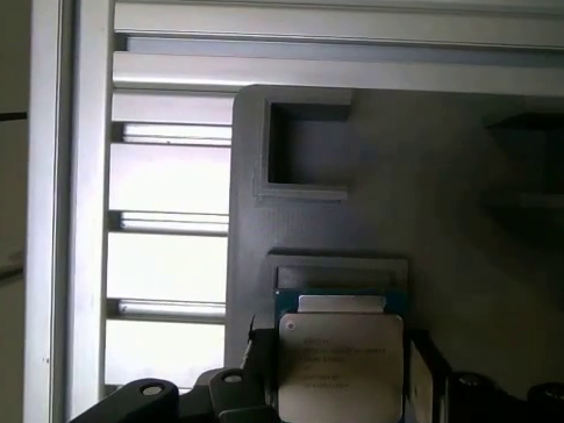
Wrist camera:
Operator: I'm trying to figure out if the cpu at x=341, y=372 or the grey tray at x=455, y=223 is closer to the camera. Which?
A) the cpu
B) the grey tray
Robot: A
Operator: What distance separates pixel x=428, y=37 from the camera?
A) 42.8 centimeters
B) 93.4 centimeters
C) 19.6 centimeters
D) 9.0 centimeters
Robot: C
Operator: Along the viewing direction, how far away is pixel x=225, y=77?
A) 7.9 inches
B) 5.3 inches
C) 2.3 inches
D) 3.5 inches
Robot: A
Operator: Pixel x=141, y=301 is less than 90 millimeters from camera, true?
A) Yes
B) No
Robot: B
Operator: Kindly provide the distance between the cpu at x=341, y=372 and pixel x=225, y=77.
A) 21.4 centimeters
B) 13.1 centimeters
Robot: B
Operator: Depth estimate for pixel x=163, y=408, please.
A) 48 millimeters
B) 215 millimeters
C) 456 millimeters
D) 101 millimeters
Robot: D
